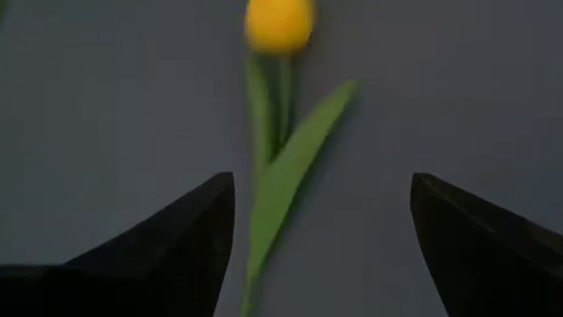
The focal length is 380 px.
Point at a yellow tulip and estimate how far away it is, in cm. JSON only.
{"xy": [278, 1], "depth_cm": 18.5}
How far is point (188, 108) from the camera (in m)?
0.23
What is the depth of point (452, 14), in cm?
18.6
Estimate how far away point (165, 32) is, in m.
0.25
